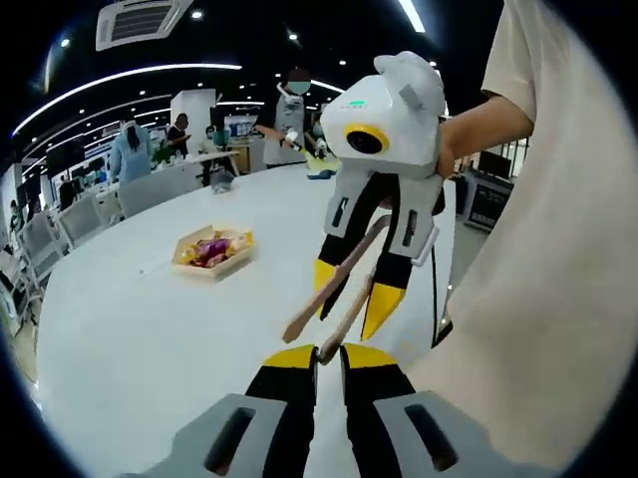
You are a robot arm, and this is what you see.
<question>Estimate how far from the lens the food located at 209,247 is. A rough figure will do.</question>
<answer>Roughly 17 inches</answer>
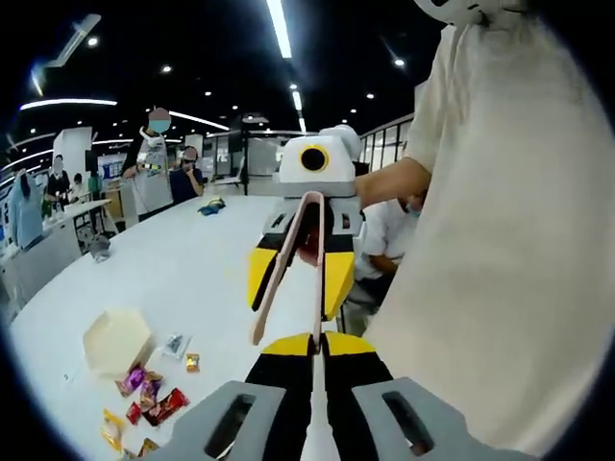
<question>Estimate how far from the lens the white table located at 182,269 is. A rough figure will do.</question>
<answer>Roughly 23 inches</answer>
